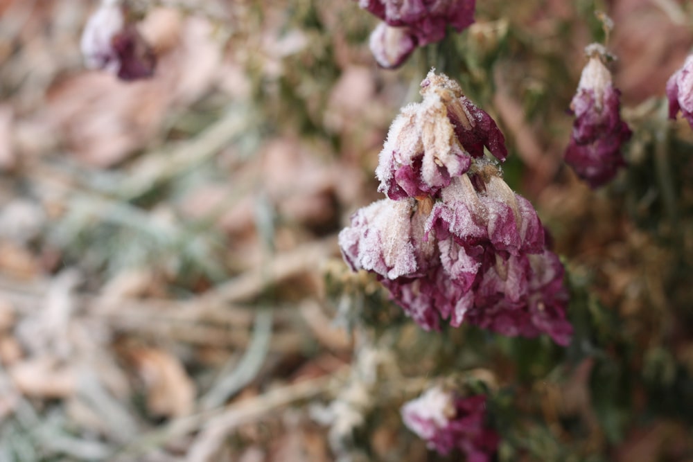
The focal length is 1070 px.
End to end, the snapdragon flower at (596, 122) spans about 4 centimeters.
